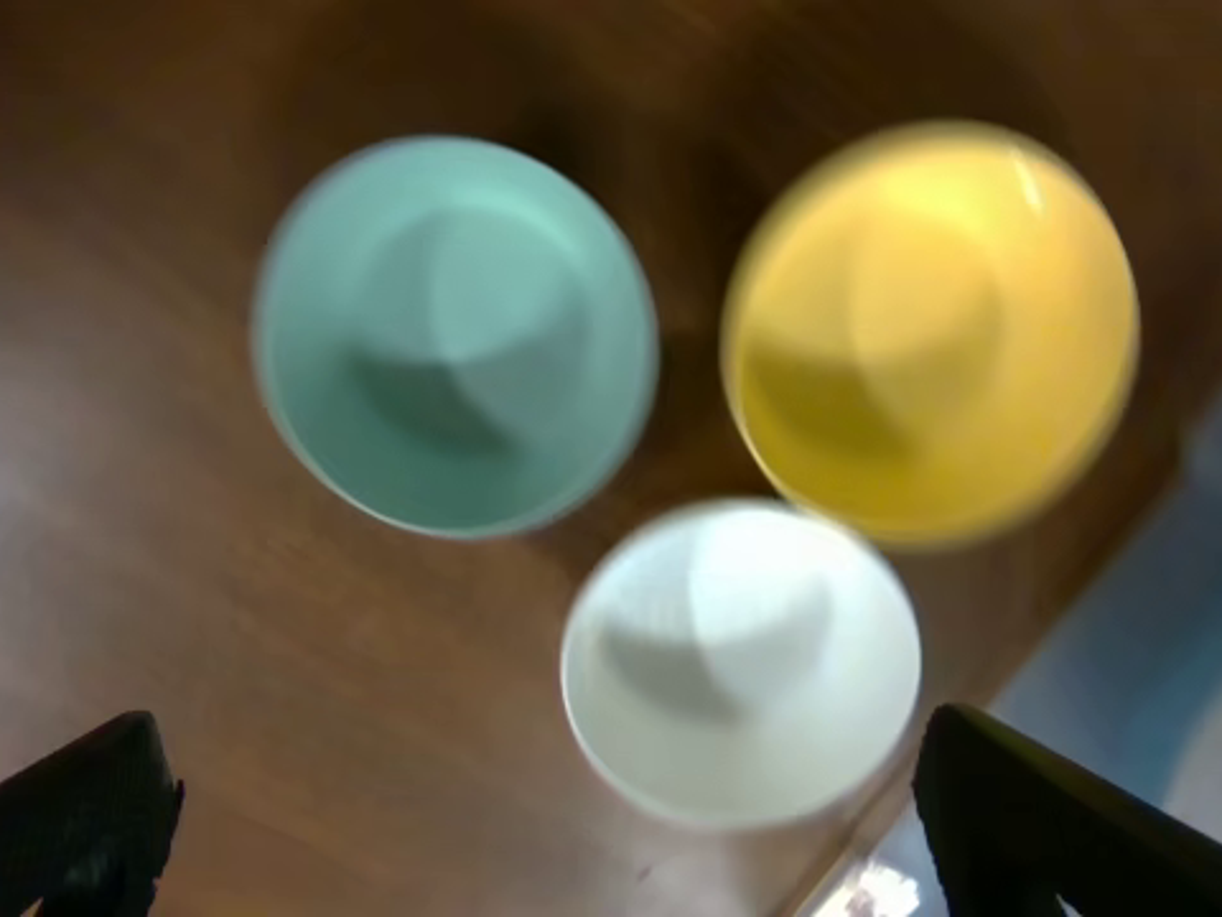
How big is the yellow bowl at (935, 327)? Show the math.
Physical span ≈ 12.1 cm
Opposite edges: (746, 441), (1113, 231)
Apparent span = √((1113 − 746)² + (441 − 231)²) = 423 px
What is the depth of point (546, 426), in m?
0.304
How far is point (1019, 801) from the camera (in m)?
0.077
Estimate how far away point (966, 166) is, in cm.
24.8
